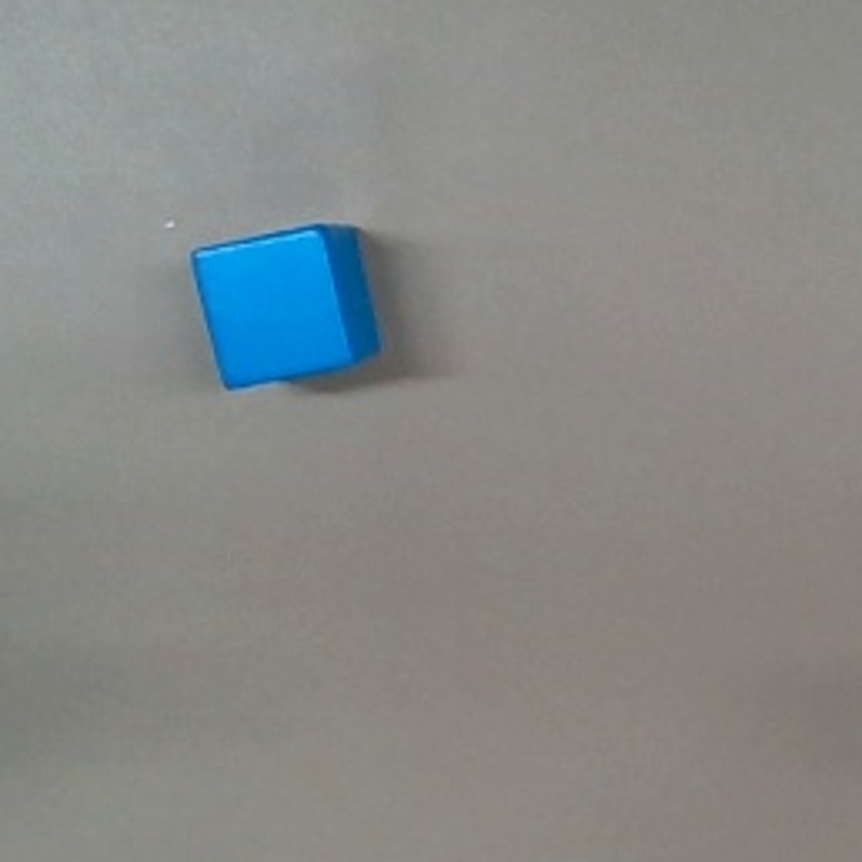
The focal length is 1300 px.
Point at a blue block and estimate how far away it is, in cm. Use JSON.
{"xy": [285, 309], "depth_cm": 44.8}
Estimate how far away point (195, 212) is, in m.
0.491
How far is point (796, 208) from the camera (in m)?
0.480
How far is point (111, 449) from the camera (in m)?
0.513
